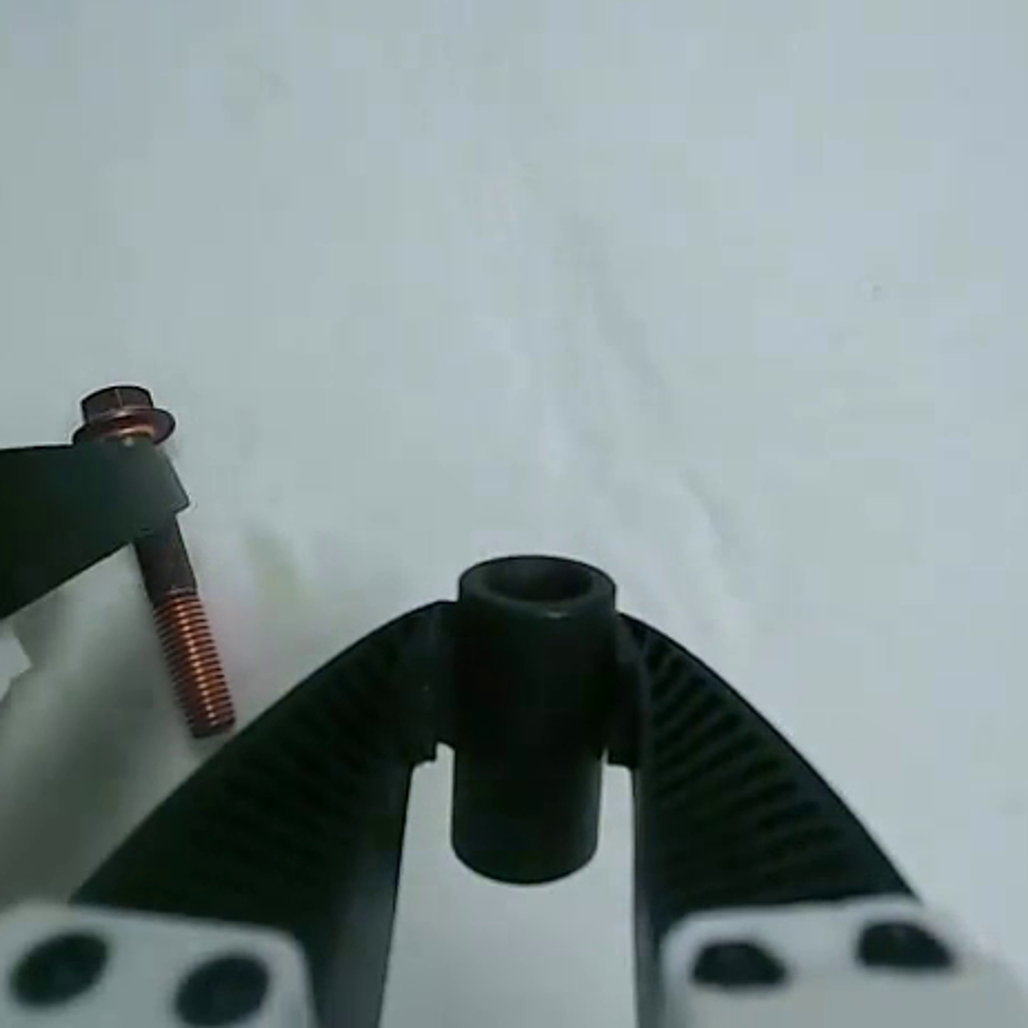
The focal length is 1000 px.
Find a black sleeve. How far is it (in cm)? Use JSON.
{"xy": [533, 729], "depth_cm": 12.1}
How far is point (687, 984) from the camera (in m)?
0.07
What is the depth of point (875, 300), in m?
0.20
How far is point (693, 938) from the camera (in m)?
0.08
